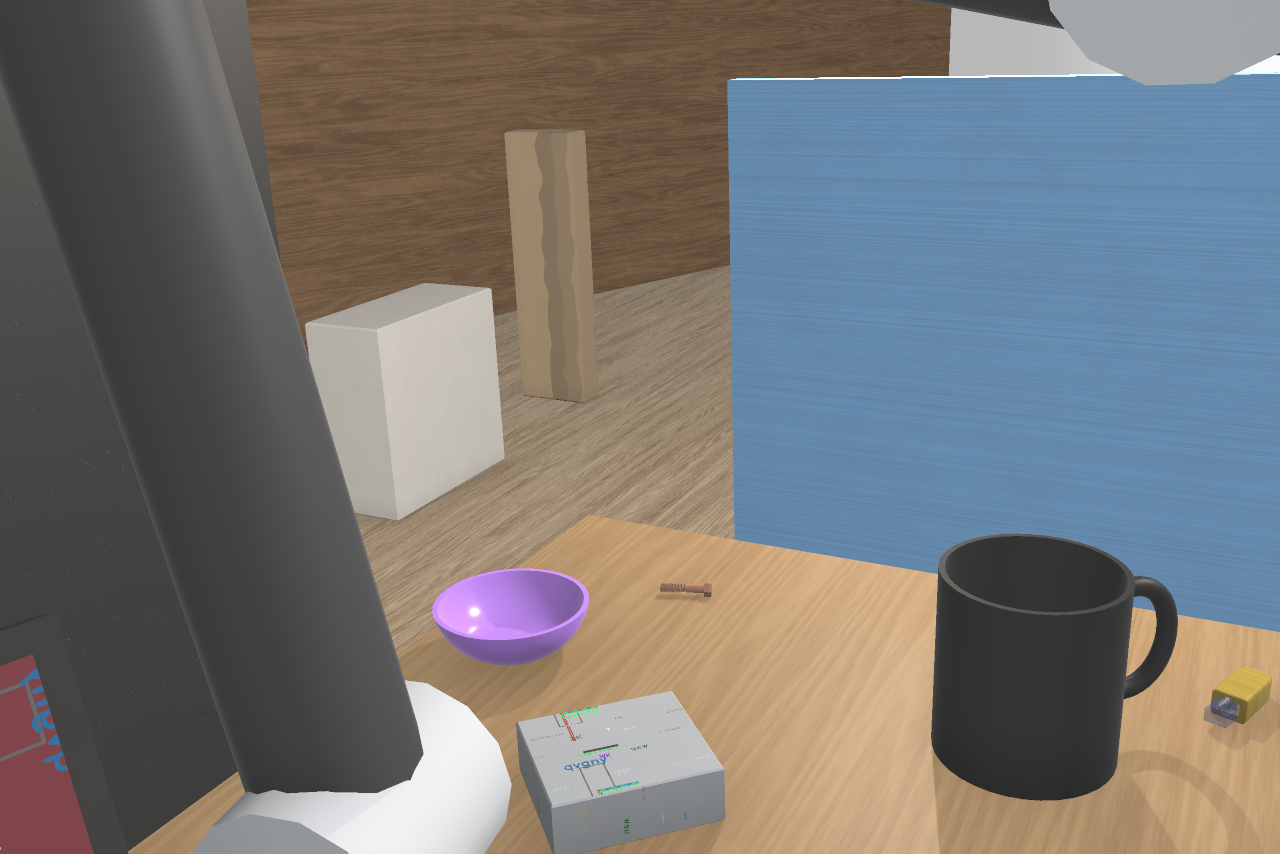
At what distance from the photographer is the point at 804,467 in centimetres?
115.2

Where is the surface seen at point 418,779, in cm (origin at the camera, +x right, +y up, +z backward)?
(-7.2, -11.5, -40.2)

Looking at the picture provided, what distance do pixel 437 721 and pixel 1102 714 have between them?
1.029ft

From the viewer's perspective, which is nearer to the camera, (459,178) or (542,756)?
(542,756)

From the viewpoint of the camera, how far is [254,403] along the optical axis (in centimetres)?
35.5

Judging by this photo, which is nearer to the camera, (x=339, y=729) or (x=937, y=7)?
(x=339, y=729)

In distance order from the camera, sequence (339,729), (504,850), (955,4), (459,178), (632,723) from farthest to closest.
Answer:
(459,178), (632,723), (504,850), (339,729), (955,4)

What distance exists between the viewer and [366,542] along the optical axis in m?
2.518

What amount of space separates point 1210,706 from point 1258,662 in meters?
0.080

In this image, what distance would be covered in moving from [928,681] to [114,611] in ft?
1.896

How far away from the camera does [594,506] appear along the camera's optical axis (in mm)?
2653

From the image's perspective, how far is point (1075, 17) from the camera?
1.106ft

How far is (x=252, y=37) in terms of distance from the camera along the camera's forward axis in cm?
360.5

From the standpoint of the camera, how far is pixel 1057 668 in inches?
21.55

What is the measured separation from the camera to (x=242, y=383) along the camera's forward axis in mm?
352

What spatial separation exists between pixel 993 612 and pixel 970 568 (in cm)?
7.1

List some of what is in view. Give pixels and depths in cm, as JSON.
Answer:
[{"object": "bowl", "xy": [511, 614], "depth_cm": 75.1}, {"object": "box", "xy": [619, 773], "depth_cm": 55.5}]

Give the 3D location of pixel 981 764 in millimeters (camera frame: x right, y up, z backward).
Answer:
(160, -158, -576)
